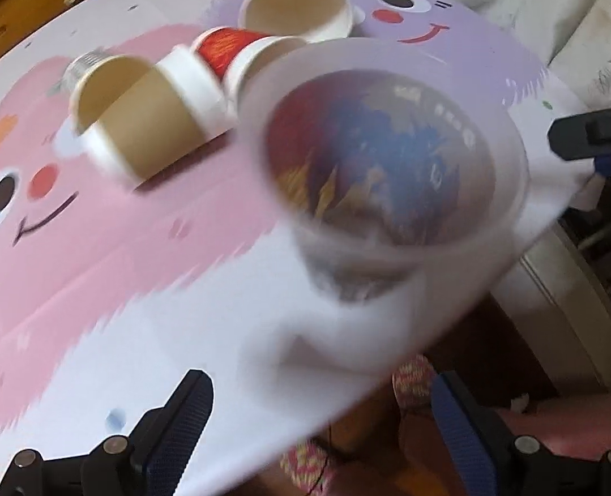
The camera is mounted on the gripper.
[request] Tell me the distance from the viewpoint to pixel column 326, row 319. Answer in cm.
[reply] Approximately 20.9 cm.
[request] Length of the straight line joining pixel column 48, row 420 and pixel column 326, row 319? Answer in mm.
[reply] Approximately 216 mm.
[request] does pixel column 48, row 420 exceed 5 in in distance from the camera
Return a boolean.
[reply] True
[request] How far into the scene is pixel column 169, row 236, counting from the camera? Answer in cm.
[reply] Approximately 22.9 cm.
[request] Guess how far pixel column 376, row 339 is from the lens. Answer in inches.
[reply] Approximately 8.0 in.
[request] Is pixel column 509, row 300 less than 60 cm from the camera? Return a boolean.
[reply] False
